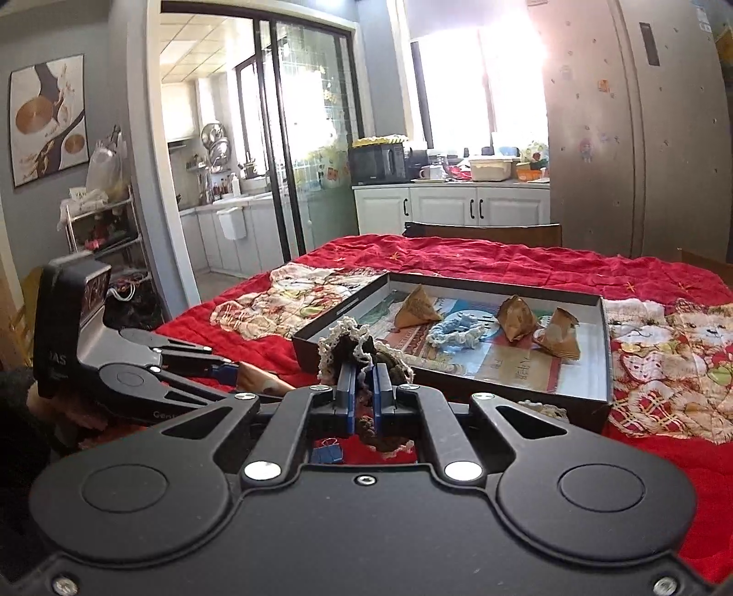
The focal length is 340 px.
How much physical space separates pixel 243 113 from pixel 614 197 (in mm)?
3756

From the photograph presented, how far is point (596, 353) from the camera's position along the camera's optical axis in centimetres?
30.0

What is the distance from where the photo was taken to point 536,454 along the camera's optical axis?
5.6 cm

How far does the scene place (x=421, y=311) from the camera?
41.7cm

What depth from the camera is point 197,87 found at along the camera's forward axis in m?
3.25

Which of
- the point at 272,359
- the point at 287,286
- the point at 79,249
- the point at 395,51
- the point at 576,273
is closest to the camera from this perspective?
the point at 272,359

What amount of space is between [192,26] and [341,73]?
1.35 meters

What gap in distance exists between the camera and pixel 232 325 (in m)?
0.51

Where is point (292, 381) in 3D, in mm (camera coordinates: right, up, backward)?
(-78, -102, -357)

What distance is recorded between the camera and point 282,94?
1.82 metres

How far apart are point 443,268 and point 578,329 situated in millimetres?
301

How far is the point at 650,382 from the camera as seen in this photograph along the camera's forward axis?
0.24 metres

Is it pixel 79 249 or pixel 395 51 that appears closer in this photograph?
pixel 79 249

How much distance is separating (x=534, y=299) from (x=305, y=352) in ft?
0.97

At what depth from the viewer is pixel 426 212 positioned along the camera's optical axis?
2.08 m

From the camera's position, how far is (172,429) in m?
0.07

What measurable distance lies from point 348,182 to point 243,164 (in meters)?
1.89

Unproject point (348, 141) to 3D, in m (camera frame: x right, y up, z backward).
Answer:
(-0.123, 1.111, -2.435)

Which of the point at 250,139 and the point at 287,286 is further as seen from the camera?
the point at 250,139

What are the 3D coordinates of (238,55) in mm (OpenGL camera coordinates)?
(-1387, 2553, -2929)

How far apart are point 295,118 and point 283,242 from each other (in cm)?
84.3

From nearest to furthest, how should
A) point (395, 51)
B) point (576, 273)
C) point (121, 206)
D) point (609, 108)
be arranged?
point (576, 273), point (609, 108), point (121, 206), point (395, 51)

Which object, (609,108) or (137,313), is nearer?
(609,108)
